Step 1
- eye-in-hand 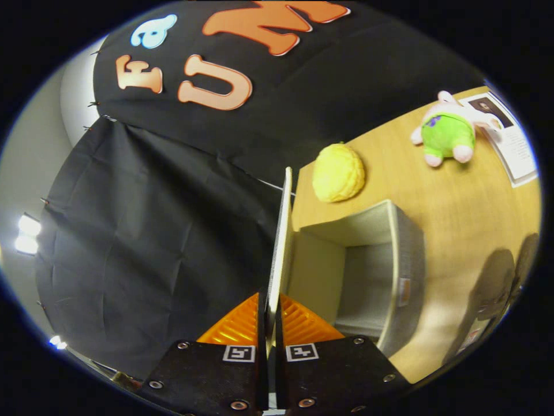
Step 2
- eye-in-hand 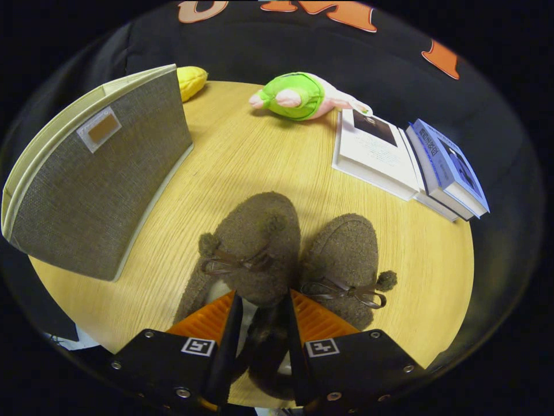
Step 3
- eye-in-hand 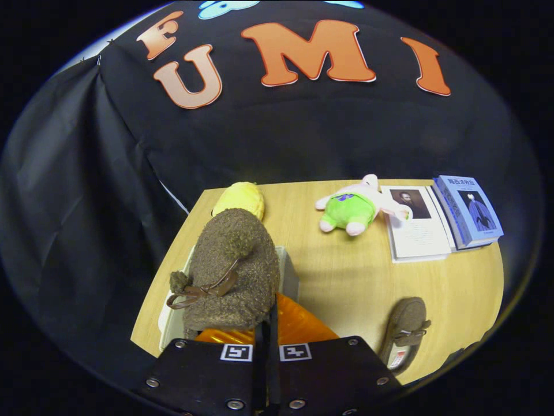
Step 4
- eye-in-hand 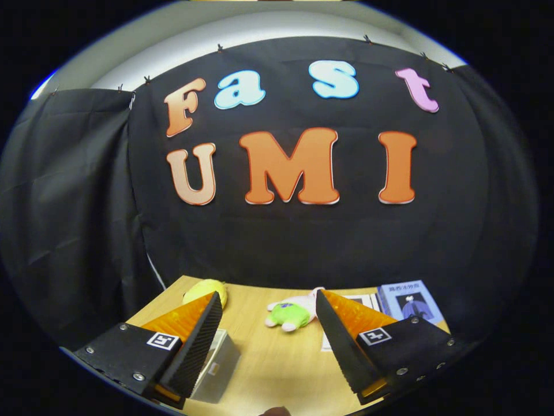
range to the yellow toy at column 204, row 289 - 0.554 m
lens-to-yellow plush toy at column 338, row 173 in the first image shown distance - 0.440 m
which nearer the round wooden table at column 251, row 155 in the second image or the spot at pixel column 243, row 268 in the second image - the spot at pixel column 243, row 268 in the second image
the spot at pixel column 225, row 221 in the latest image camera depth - 0.824 m
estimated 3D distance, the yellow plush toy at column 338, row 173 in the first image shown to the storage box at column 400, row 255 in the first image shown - 0.309 m
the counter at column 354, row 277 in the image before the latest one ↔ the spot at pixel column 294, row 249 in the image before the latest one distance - 0.177 m
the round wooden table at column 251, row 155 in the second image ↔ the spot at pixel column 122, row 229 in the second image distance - 0.227 m
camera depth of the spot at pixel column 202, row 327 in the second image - 0.077 m
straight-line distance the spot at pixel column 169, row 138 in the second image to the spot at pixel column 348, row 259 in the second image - 0.264 m
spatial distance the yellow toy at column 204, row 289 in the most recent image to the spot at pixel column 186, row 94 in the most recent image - 1.042 m
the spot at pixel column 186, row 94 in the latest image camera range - 0.732 m
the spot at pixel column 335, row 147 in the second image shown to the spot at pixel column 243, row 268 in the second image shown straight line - 0.292 m
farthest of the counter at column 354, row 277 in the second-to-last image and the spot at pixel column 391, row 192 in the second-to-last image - the spot at pixel column 391, row 192 in the second-to-last image
